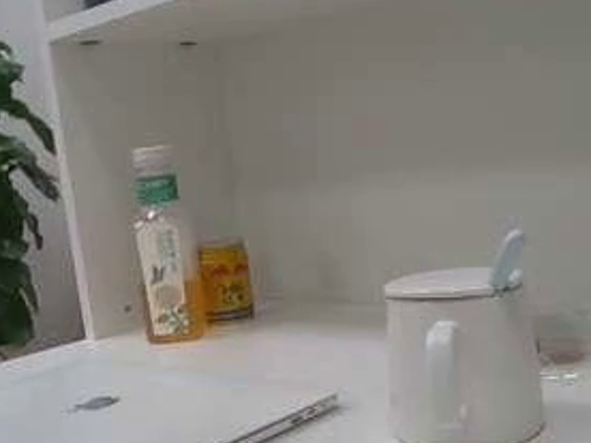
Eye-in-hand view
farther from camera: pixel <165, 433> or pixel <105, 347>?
Pixel <105, 347>.
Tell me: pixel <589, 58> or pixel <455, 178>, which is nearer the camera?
Pixel <589, 58>.
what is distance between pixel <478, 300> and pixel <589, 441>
10.3 centimetres.
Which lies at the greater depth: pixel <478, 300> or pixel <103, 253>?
Pixel <103, 253>.
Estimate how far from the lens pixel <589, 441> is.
45.6 centimetres.
